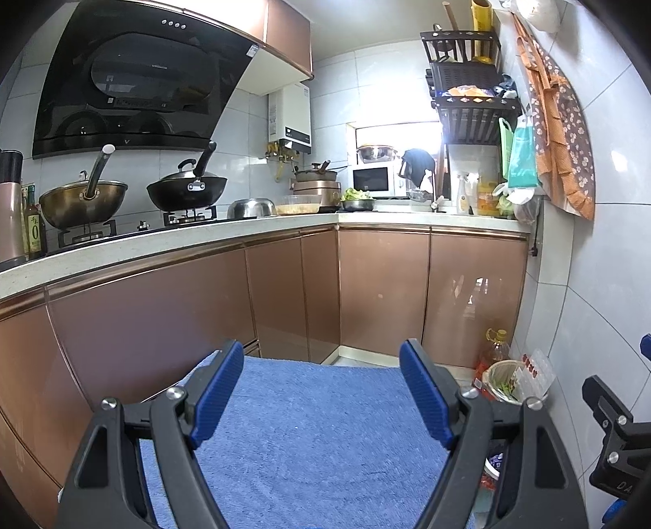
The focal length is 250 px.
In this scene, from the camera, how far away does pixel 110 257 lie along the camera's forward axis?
364 millimetres

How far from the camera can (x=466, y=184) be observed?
4.358 ft

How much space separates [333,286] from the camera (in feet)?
4.057

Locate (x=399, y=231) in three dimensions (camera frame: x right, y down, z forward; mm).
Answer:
(331, -149, 1087)

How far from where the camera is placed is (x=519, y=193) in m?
0.616

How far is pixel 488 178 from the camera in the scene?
1259mm

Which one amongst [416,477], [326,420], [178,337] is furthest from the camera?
[178,337]

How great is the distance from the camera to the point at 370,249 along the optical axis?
3.846 feet

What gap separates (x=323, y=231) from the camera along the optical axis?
111.7 cm

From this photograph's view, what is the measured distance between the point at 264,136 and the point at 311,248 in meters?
0.960

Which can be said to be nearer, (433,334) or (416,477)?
(416,477)

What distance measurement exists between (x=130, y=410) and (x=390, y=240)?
3.706ft

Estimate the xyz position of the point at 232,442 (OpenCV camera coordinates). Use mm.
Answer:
(-158, 300, 325)

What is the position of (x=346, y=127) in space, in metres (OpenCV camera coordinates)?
(0.155, -1.020, 1.659)

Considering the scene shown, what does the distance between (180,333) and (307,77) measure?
4.822ft

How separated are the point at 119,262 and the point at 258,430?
0.431 metres

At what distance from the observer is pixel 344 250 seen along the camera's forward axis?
1237mm

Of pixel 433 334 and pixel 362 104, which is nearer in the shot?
pixel 433 334

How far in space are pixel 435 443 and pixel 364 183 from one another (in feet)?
5.251

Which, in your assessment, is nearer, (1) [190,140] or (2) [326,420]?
(2) [326,420]

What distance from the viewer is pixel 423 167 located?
1256 mm

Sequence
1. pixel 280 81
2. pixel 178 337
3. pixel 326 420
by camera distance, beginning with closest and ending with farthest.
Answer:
pixel 326 420, pixel 178 337, pixel 280 81

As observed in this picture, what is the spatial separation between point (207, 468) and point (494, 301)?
1.146m
